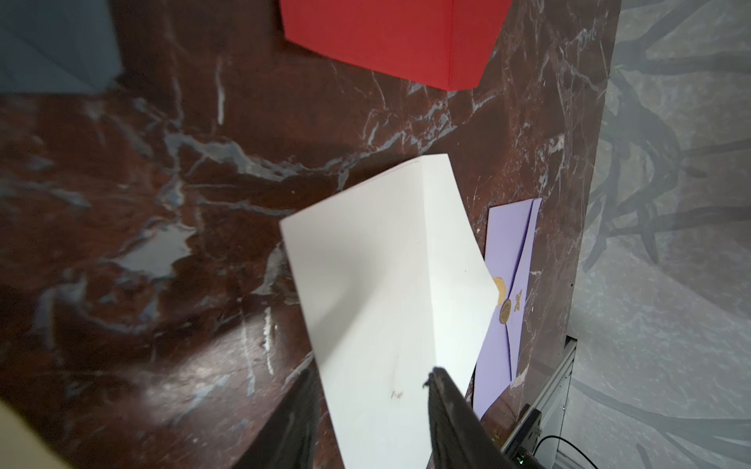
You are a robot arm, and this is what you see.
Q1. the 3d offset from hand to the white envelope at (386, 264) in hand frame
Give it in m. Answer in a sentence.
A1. To touch the white envelope at (386, 264), the robot must shift its gripper 0.008 metres to the right, 0.002 metres up and 0.070 metres forward.

